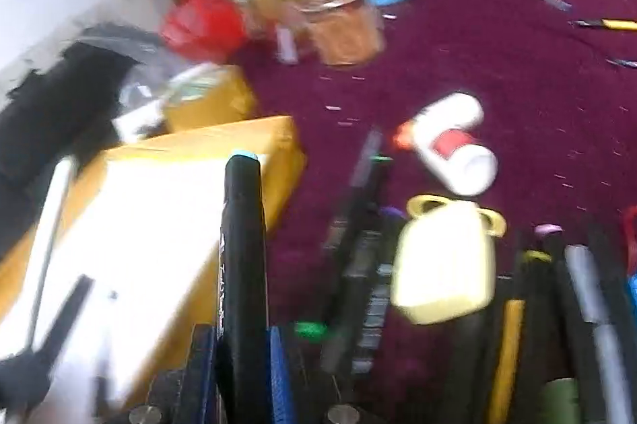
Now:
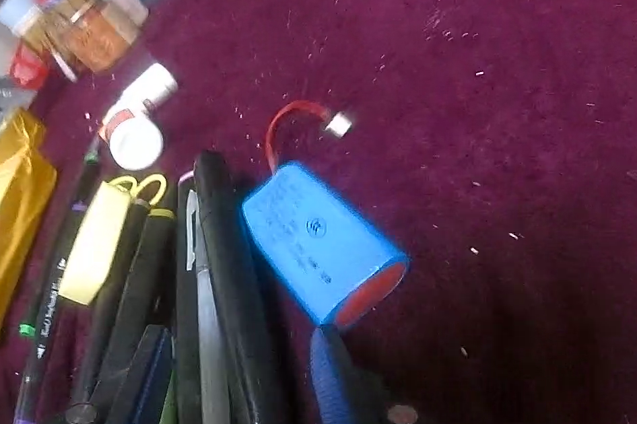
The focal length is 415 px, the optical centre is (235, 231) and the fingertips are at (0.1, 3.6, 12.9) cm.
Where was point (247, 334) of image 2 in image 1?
out of view
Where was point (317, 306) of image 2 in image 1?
out of view
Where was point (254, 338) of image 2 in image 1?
out of view
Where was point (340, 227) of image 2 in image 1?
out of view
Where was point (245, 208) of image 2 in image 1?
[634, 285]
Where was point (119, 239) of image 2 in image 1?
[487, 266]
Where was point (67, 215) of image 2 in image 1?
[358, 210]
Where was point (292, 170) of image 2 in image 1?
out of view
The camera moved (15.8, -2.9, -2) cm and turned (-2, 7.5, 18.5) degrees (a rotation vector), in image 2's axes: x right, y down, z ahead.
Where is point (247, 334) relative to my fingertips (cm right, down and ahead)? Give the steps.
Match in image 1: out of view, so can't triangulate
Depth ≈ 13.4 cm
Right of the camera = (x − centre x) × depth ÷ focal length = (247 − 235) × 13.4 ÷ 415 = 0.4 cm
Down from the camera = (y − centre y) × depth ÷ focal length = (334 − 231) × 13.4 ÷ 415 = 3.3 cm
From the fingertips = (right, down, depth) − fingertips = (0.4, 3.3, 13.4) − (0.1, 3.6, 12.9) = (0.3, -0.3, 0.5) cm
Would the fingertips close on that exact spot? maybe
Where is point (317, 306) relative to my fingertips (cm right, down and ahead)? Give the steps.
Match in image 1: out of view, so can't triangulate
Depth ≈ 12.5 cm
Right of the camera = (x − centre x) × depth ÷ focal length = (317 − 235) × 12.5 ÷ 415 = 2.5 cm
Down from the camera = (y − centre y) × depth ÷ focal length = (306 − 231) × 12.5 ÷ 415 = 2.3 cm
From the fingertips = (right, down, depth) − fingertips = (2.5, 2.3, 12.5) − (0.1, 3.6, 12.9) = (2.4, -1.3, -0.4) cm
Would the fingertips close on that exact spot? maybe
